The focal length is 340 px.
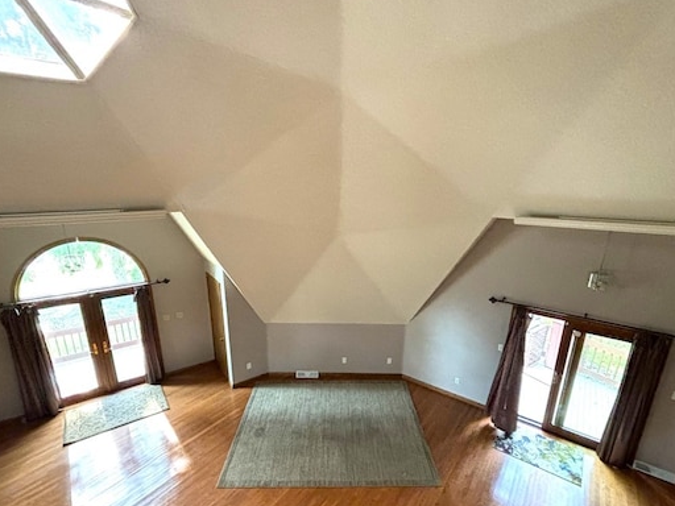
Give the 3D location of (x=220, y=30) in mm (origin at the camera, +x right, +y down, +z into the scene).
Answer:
(-644, -1217, 2010)

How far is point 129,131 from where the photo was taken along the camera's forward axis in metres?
2.69

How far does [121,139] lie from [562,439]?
6249mm

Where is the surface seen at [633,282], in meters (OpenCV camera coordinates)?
(3.38, 0.35, 3.88)

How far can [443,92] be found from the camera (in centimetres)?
237

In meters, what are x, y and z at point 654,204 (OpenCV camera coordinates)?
(2.61, -0.38, 2.84)

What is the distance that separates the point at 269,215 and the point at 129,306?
348cm

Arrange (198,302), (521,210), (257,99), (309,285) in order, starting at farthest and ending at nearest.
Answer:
(198,302) → (309,285) → (521,210) → (257,99)

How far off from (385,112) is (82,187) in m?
2.73

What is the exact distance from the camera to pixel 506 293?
185 inches

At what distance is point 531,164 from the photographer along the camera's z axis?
2.82m

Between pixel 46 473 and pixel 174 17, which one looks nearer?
pixel 174 17

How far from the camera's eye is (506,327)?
4795 millimetres

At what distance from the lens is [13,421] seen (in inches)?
190

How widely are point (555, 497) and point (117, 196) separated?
5740mm

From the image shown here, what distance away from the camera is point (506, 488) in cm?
388

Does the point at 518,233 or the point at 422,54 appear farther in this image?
the point at 518,233

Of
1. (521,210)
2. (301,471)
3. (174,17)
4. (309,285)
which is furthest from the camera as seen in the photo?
(309,285)

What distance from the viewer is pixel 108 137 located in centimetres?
270

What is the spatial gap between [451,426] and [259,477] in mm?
2798

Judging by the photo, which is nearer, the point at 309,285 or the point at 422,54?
the point at 422,54

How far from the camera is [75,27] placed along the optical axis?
6.72ft

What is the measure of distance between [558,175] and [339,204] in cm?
199
